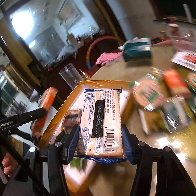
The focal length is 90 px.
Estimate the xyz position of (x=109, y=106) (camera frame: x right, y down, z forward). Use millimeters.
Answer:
(16, 12, 129)

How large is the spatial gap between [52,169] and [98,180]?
20.9cm

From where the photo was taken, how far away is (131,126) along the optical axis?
0.779 ft

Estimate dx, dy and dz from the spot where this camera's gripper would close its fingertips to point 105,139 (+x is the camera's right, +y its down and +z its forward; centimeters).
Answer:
(0.5, 0.7, -2.7)

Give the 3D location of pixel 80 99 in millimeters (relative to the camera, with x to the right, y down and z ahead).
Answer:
(-72, 4, 370)

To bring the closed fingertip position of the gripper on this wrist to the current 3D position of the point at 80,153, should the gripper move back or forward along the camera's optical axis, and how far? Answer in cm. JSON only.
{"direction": "back", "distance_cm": 3.1}

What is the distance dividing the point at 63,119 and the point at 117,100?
9.40 inches

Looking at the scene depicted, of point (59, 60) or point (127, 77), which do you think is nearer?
point (127, 77)

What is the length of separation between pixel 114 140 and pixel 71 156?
52 millimetres

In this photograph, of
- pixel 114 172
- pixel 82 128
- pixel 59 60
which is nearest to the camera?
pixel 82 128

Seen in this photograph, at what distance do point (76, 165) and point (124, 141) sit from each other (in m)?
0.147

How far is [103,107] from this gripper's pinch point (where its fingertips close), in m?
0.029

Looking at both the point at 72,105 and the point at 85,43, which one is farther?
the point at 85,43

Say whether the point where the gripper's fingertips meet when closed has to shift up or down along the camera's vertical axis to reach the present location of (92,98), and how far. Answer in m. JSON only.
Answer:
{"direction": "up", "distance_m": 0.041}

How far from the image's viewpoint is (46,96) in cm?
17.9

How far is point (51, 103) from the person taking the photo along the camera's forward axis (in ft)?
0.597

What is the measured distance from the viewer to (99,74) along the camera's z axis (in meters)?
0.501

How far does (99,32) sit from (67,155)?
5.106 ft

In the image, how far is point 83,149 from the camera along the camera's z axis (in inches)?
3.90

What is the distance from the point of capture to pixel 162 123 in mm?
154

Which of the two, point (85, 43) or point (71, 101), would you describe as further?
point (85, 43)

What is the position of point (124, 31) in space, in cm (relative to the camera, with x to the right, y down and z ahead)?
(51.9, -133.7, 145.6)

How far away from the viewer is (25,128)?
2151mm

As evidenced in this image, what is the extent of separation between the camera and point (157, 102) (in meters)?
0.182

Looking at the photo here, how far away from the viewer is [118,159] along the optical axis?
0.274 ft

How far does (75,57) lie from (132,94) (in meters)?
1.106

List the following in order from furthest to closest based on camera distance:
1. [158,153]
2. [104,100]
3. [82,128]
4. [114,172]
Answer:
[114,172]
[104,100]
[82,128]
[158,153]
